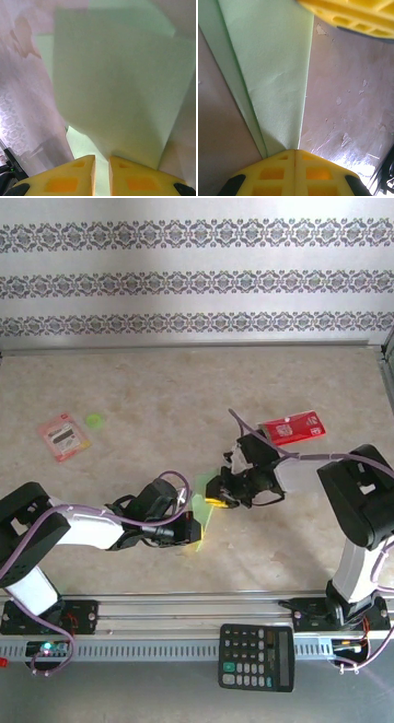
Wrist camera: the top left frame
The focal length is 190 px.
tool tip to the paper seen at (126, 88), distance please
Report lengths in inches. It's 1.9 inches.
